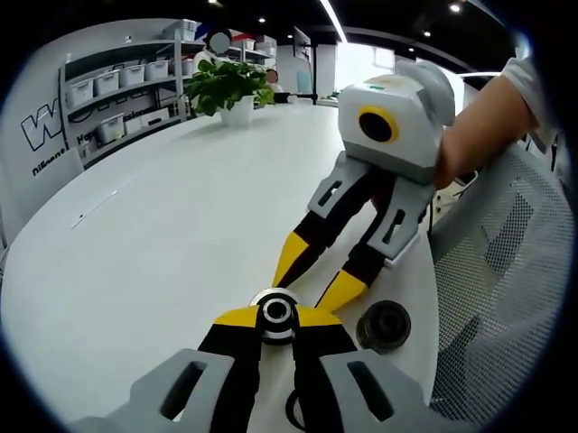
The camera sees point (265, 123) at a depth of 73 cm.
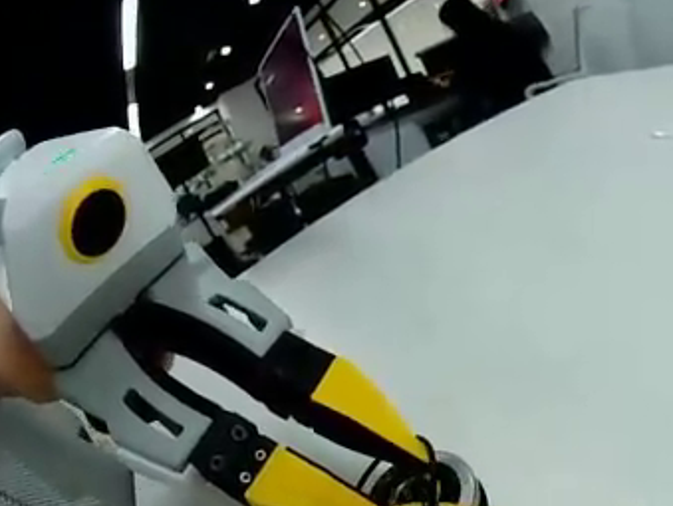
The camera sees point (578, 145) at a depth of 42 cm.
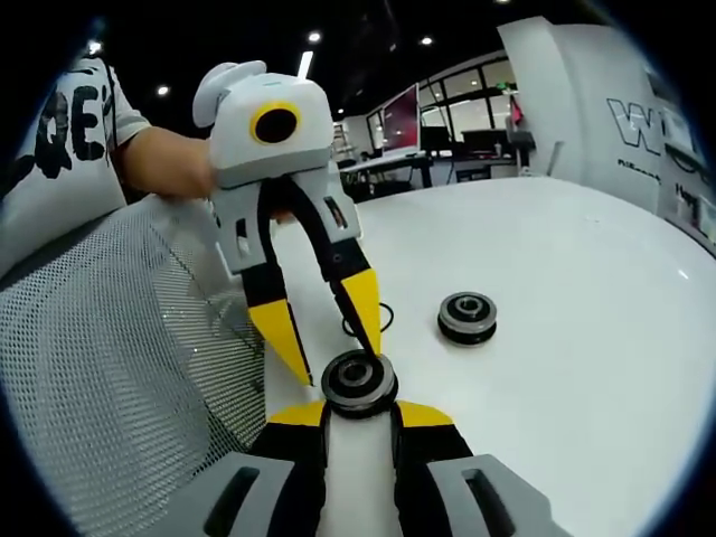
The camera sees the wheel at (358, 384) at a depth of 12 cm.
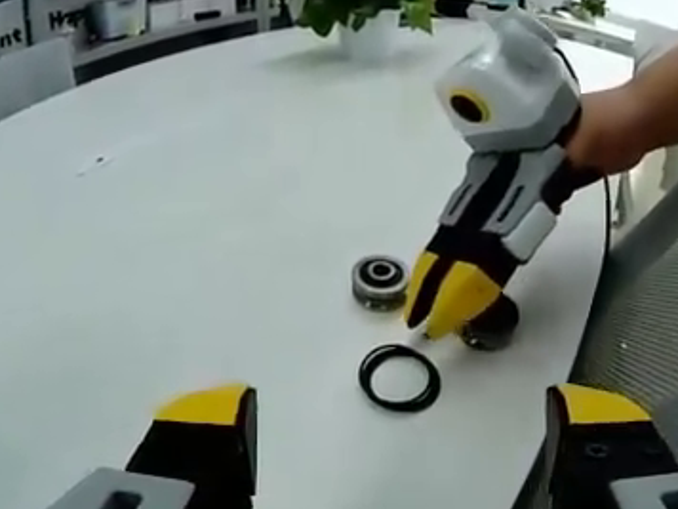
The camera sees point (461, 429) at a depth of 21 cm.
